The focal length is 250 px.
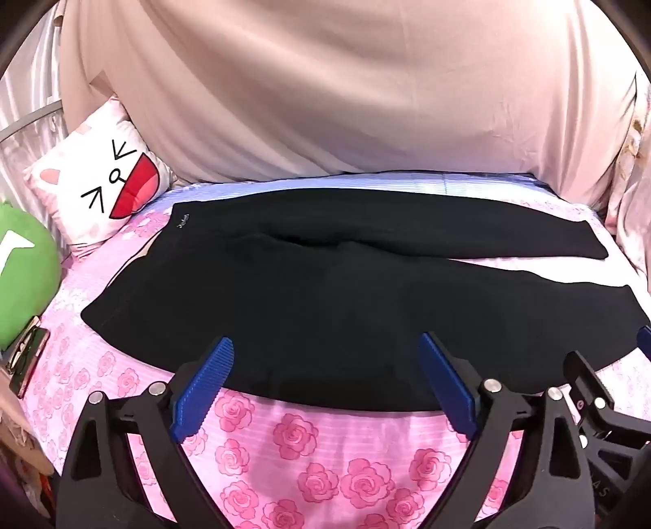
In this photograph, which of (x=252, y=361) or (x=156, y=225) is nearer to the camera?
(x=252, y=361)

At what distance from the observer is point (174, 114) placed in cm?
41.6

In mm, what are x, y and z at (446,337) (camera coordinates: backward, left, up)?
(-209, -115, -67)

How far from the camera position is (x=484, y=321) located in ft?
0.703

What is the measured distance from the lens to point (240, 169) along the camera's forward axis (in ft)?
1.766

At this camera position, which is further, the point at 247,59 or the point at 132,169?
the point at 132,169

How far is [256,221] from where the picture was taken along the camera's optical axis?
351mm

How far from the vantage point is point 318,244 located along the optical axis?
326 mm

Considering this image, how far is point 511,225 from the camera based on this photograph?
1.066ft

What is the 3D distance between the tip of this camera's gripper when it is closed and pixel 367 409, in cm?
9.2

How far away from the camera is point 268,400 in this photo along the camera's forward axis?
18.3 centimetres

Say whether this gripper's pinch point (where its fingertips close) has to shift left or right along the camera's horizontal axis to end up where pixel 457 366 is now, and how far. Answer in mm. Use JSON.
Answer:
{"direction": "right", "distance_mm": 52}

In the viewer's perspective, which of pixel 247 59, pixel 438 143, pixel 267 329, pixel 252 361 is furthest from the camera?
pixel 438 143

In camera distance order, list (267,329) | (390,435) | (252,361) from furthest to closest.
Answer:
(267,329), (252,361), (390,435)

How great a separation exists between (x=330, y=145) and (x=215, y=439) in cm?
48.8

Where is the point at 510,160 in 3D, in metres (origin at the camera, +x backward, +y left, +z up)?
(-0.402, -0.409, 0.230)

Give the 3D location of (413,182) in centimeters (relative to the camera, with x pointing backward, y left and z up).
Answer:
(-47.9, -18.7, 17.3)

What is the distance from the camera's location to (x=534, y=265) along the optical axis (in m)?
0.270

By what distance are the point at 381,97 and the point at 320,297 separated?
1.096ft

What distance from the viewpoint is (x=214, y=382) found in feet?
0.296

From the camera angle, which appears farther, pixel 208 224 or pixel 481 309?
pixel 208 224

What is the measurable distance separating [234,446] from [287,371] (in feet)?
0.268

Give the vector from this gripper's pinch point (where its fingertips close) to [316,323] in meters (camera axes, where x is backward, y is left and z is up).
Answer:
(-0.107, 0.007, -0.020)

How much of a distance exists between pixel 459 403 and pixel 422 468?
0.118 metres

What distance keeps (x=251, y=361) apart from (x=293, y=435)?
7.8 cm

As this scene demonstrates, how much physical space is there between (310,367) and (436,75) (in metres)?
0.449

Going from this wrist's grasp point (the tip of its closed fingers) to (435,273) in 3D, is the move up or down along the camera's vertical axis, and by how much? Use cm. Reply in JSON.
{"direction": "up", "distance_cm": 2.6}
